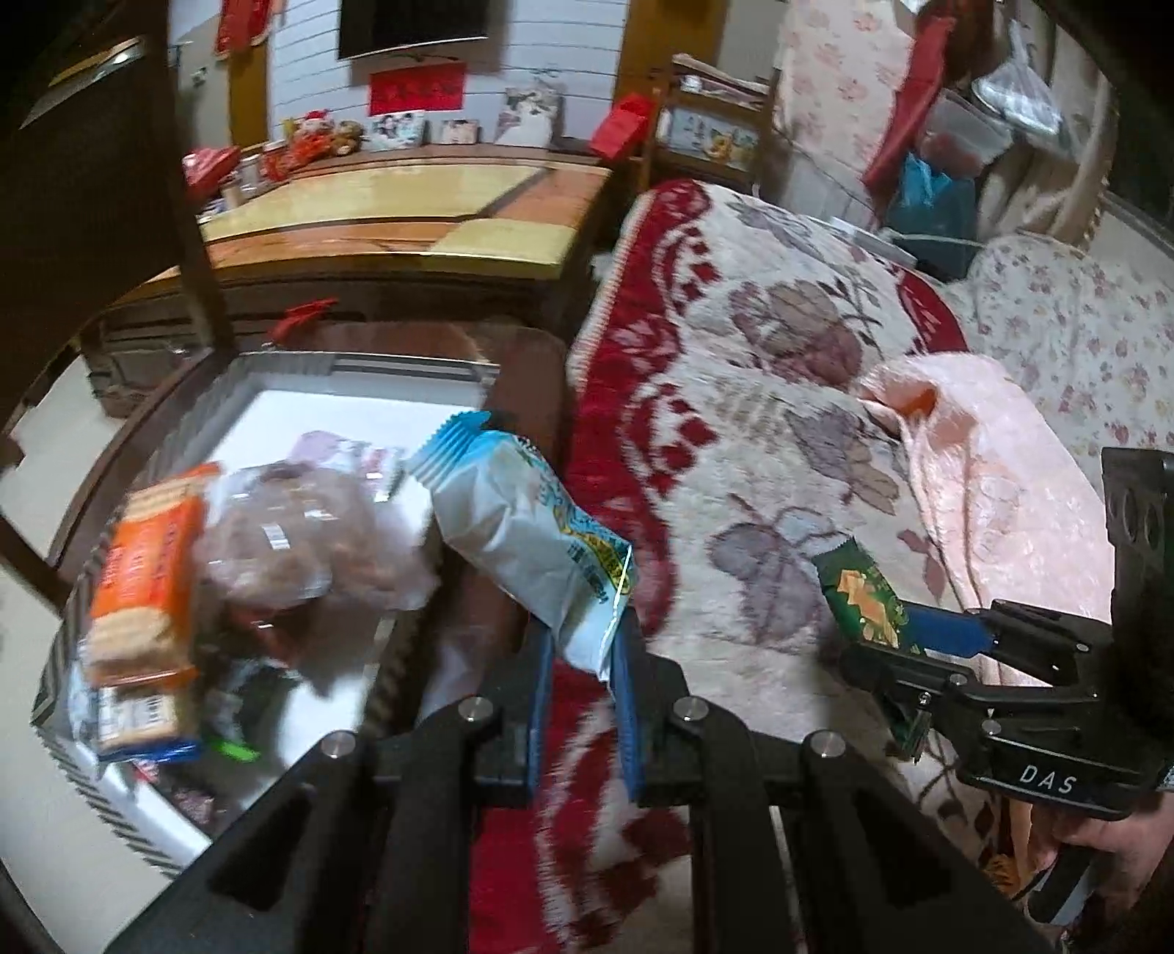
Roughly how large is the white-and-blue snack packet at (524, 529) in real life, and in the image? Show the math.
Actual size ≈ 6.4 cm
Endpoints: (431, 438), (619, 622)
Size in pixels = √((619 − 431)² + (622 − 438)²) = 263 px
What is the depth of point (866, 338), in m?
0.42
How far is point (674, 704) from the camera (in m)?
0.08
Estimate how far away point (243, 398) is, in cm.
28.0
